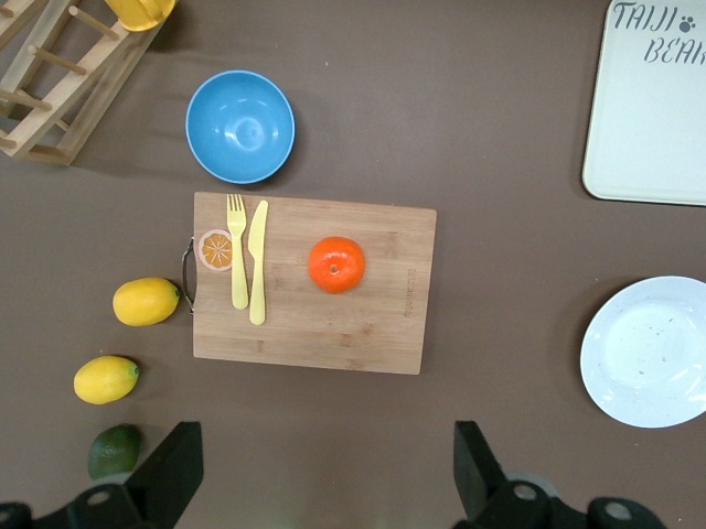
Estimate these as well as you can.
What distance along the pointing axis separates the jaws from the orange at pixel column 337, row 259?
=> The orange at pixel column 337, row 259: 376 millimeters.
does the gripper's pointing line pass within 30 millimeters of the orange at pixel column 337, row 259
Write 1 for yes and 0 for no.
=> 0
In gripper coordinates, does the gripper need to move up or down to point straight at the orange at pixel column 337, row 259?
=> The gripper should go up.
